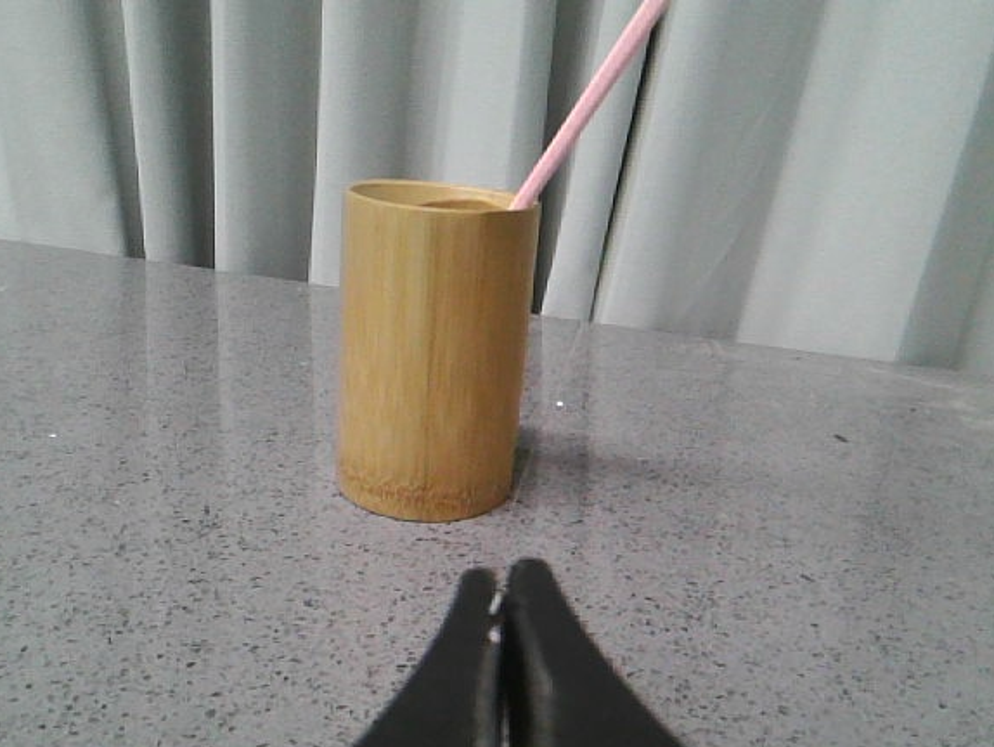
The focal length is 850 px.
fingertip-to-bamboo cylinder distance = 21.5 cm
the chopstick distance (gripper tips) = 24.8 cm
